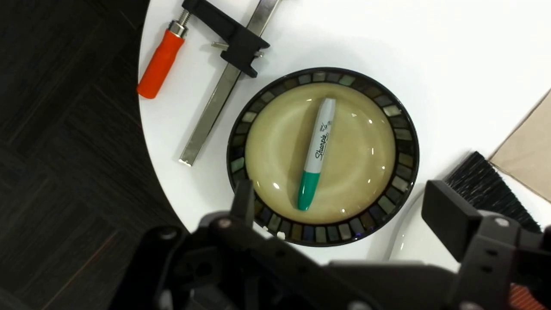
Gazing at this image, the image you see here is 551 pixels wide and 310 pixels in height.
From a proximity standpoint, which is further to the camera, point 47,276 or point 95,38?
point 47,276

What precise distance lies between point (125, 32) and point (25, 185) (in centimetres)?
71.2

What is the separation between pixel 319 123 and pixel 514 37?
22.9 centimetres

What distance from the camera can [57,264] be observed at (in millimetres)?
1310

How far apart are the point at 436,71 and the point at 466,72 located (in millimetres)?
34

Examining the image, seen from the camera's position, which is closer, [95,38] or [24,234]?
[95,38]

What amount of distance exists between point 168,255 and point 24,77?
1.332 metres

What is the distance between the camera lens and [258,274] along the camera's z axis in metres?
0.090

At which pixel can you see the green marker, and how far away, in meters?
[317,151], 0.339 meters

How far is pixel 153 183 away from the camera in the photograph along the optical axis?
1.187 metres

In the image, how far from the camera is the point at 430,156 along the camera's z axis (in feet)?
1.266

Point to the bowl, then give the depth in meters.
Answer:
[408, 159], 0.343 meters

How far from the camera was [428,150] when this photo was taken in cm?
38.3

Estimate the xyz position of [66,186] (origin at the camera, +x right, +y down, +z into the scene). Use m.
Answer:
(-0.807, 0.113, 1.201)

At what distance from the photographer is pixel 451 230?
134 mm

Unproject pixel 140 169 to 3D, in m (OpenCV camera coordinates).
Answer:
(-0.510, 0.050, 1.172)

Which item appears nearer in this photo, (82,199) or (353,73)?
(353,73)

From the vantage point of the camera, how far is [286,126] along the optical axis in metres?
0.360

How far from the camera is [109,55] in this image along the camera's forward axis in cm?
105.8
